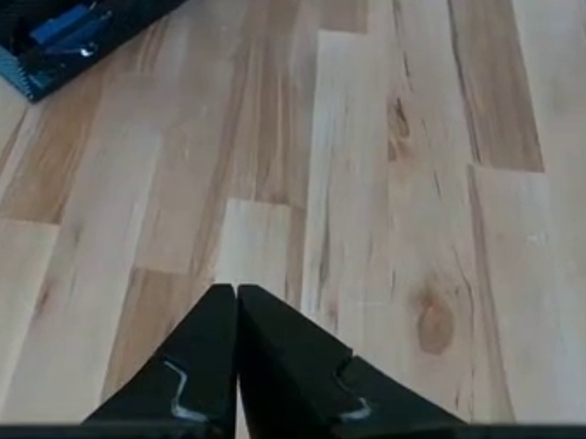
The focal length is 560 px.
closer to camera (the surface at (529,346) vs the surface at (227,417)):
the surface at (227,417)
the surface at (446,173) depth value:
341 millimetres
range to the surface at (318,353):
77 millimetres
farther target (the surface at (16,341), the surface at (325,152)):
the surface at (325,152)
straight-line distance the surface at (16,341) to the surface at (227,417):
238 millimetres
